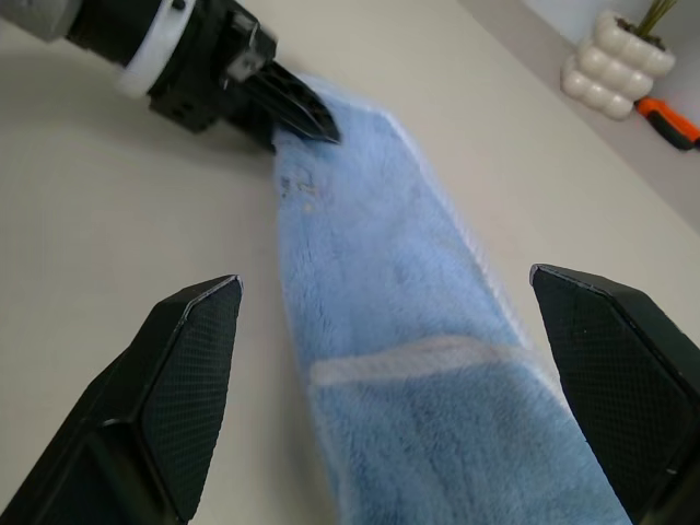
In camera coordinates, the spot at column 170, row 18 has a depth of 17.8cm.
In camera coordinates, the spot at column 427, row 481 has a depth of 14.4cm.
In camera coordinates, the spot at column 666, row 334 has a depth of 6.6cm.
